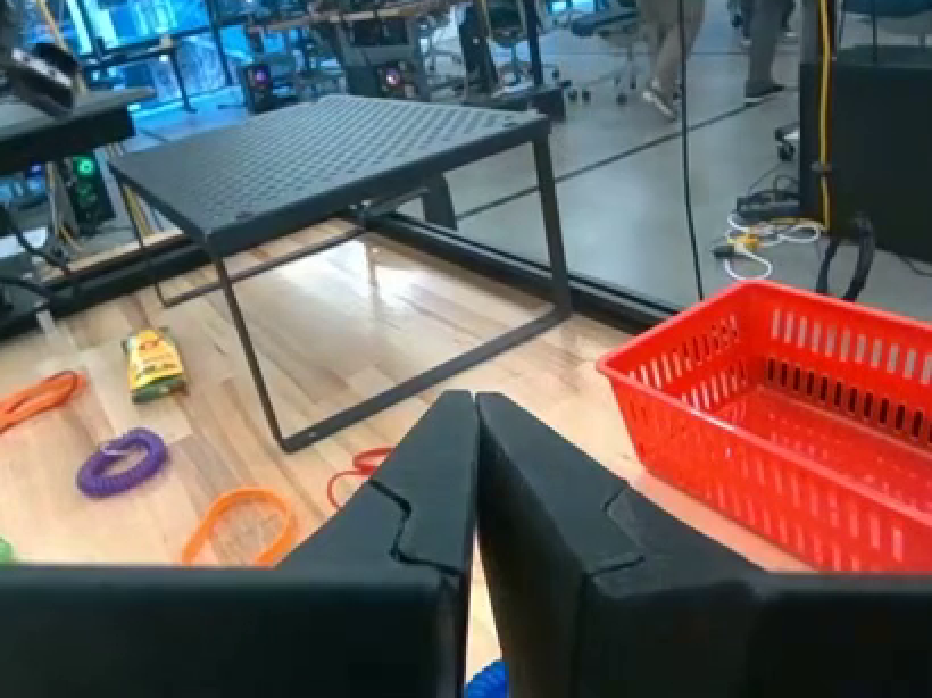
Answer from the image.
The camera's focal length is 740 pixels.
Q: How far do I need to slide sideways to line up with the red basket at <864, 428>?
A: 19.9 centimeters to the right
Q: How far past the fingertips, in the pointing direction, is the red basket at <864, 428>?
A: ~20.1 centimeters
